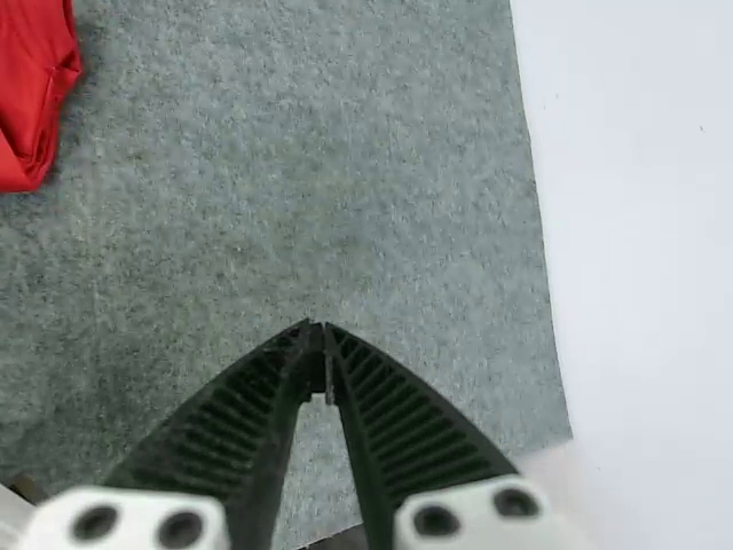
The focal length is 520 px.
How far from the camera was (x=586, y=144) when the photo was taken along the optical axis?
1.600 feet

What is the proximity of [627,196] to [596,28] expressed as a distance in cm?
15.7

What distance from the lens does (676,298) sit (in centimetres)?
43.1

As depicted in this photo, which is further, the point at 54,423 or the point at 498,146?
the point at 498,146

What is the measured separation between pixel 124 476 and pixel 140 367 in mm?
235

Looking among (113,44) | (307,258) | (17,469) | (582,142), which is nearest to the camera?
(17,469)

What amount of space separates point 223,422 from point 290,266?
26.6 cm

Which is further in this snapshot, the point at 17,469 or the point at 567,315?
the point at 567,315

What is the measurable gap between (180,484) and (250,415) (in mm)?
20

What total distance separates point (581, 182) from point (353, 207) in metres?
0.24

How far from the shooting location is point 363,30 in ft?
1.40

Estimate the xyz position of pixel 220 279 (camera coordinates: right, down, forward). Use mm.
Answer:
(-89, 7, 332)

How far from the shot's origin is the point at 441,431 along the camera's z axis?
96 millimetres

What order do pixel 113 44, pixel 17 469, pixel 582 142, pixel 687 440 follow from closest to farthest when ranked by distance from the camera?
1. pixel 17 469
2. pixel 113 44
3. pixel 687 440
4. pixel 582 142

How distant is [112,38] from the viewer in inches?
12.29

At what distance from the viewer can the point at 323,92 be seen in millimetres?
396

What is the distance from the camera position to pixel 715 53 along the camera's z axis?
0.40 metres

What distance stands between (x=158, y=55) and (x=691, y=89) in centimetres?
39.8

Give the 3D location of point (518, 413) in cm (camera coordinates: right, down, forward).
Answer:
(14.3, 13.1, 47.2)

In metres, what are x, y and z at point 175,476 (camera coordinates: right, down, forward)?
(-0.030, 0.033, 0.084)

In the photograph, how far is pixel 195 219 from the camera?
0.33 metres

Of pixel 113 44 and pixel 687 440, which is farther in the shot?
pixel 687 440

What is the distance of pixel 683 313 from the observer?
1.403 feet
